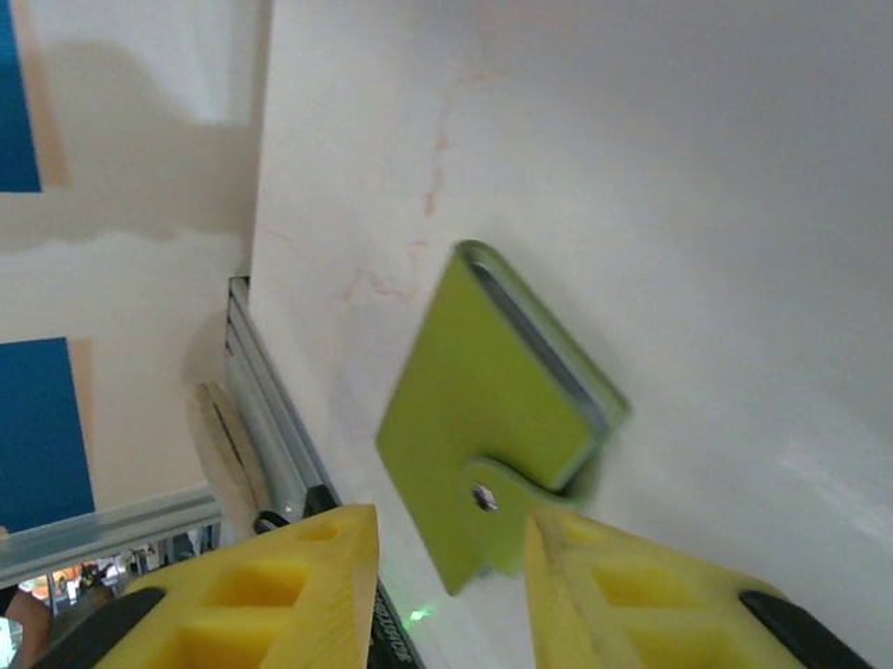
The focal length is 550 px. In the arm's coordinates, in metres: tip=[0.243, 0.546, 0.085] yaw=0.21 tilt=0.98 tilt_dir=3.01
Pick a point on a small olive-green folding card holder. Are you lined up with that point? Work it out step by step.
Small olive-green folding card holder: at (500, 417)
Where the gripper would land, going straight down: (684, 442)
Error right in the picture ≈ -0.051 m
Error up in the picture ≈ -0.005 m, ignoring height (the point only appears above the landing spot because of the viewpoint)
Picture right, in the arm's axes = (cos(yaw), sin(yaw)) = (cos(0.21), sin(0.21)) = (0.978, 0.208)
Picture up, in the arm's axes = (-sin(yaw), cos(yaw)) = (-0.208, 0.978)
Move = error right × picture right + error up × picture up = -0.051 × (0.978, 0.208) + (-0.005) × (-0.208, 0.978) = (-0.049, -0.015) m
Goal = tip + move = (0.243, 0.546) + (-0.049, -0.015) = (0.194, 0.531) m
Distance to move = √((-0.049)² + (-0.015)²) = 0.051 m
Lined up (within 0.02 m)? 0.051 ≥ 0.02, so no
